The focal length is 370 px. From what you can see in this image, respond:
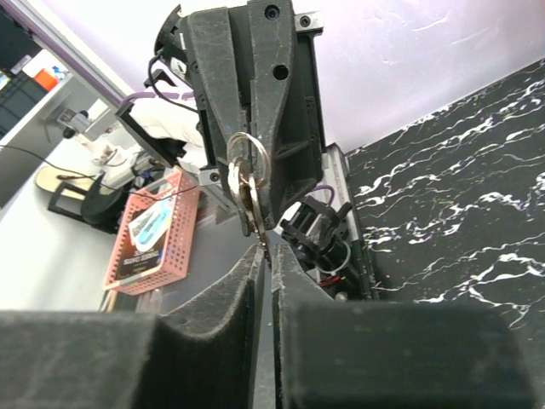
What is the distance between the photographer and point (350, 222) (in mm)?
668

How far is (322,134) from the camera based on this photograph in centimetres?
22.1

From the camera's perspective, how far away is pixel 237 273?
0.109m

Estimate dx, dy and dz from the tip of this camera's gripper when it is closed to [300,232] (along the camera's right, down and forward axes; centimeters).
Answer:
(4.2, 2.1, 38.2)

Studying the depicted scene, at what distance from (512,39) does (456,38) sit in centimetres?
10.8

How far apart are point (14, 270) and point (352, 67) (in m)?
2.173

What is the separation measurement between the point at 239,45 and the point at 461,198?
49.7cm

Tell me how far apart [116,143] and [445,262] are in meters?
1.274

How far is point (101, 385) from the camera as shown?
30mm

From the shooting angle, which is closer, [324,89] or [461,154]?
[461,154]

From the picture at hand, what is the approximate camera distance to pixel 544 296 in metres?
0.422

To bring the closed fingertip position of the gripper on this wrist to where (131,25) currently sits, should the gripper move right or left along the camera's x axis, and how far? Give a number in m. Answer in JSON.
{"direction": "left", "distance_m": 0.245}

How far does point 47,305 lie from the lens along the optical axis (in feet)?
6.984

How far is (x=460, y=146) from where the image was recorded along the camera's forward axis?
0.631m

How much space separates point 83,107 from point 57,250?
1.737 metres

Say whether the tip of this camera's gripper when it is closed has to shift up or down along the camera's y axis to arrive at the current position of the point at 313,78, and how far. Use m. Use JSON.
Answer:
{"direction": "up", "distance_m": 0.091}

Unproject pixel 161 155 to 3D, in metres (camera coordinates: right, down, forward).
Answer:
(-0.164, -0.072, 0.553)

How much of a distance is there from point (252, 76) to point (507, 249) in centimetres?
45.6

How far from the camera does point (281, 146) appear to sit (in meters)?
0.194

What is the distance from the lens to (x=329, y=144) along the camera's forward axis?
84.2 cm

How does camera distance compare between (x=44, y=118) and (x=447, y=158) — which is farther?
(x=44, y=118)

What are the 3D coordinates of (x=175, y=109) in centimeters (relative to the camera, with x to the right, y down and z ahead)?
(-11.2, -11.0, 43.4)

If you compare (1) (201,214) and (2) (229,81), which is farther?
(1) (201,214)

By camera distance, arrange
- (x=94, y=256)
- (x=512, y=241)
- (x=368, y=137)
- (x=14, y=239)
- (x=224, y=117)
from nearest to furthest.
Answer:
(x=224, y=117) → (x=512, y=241) → (x=368, y=137) → (x=14, y=239) → (x=94, y=256)

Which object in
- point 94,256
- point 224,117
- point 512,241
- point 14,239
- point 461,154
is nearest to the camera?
point 224,117

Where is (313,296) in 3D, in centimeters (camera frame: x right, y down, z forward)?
(1.0, 2.2, 8.7)

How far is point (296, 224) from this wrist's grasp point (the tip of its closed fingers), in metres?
0.393
